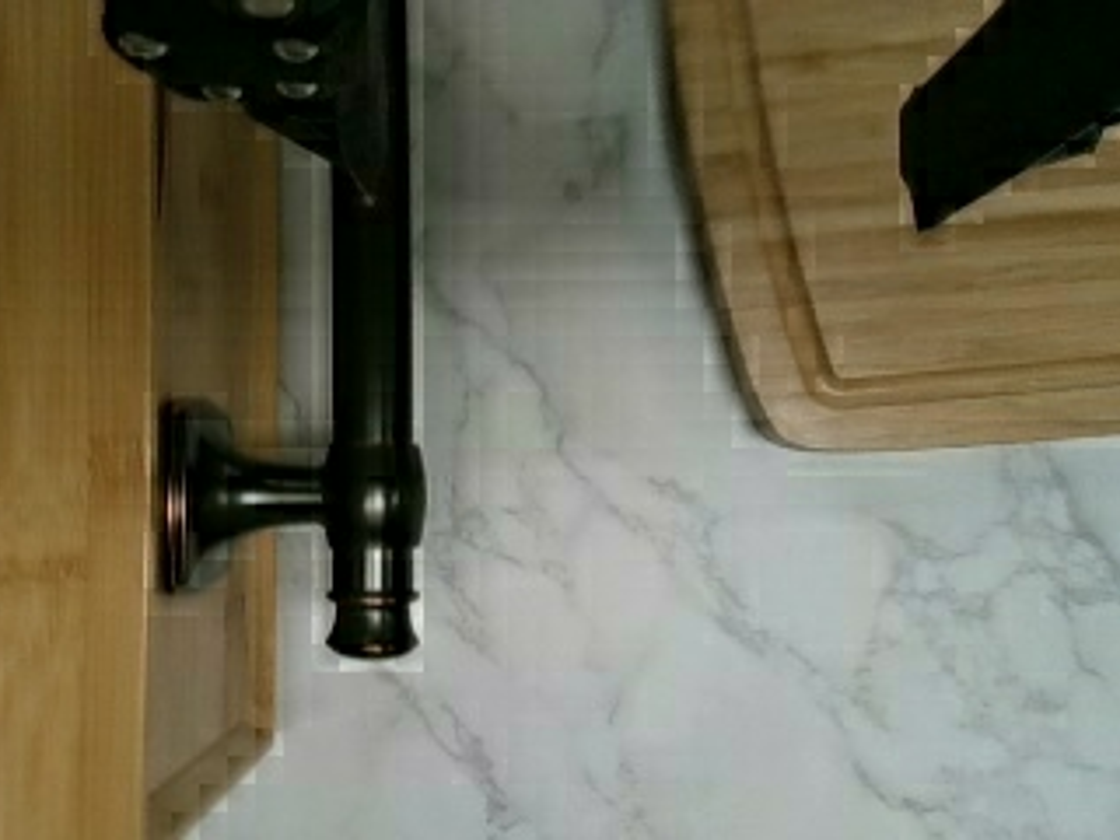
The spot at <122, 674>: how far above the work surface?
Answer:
132mm
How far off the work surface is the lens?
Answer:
368mm
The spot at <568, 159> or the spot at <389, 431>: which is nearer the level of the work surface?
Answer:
The spot at <568, 159>
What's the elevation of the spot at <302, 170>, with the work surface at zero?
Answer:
0mm
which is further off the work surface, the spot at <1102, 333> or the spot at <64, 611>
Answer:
The spot at <64, 611>
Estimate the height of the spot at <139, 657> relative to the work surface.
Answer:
132mm
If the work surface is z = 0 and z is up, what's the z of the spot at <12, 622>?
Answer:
132mm
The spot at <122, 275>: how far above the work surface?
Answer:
132mm
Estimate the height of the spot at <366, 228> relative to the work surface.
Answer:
91mm
